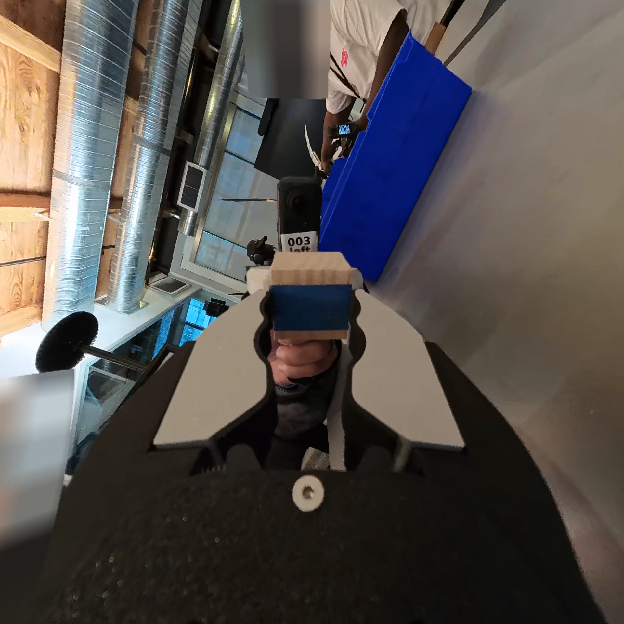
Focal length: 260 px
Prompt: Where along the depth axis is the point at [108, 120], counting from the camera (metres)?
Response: The depth of the point at [108, 120] is 2.33 m.

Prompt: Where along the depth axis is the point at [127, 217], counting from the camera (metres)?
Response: The depth of the point at [127, 217] is 3.18 m.

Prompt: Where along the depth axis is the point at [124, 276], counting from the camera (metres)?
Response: The depth of the point at [124, 276] is 3.47 m.

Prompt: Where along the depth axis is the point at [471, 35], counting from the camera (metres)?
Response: The depth of the point at [471, 35] is 0.42 m.

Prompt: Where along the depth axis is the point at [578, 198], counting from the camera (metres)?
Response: The depth of the point at [578, 198] is 0.14 m.

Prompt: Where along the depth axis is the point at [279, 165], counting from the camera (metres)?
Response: The depth of the point at [279, 165] is 3.68 m.

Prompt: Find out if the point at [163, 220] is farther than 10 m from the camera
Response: nope

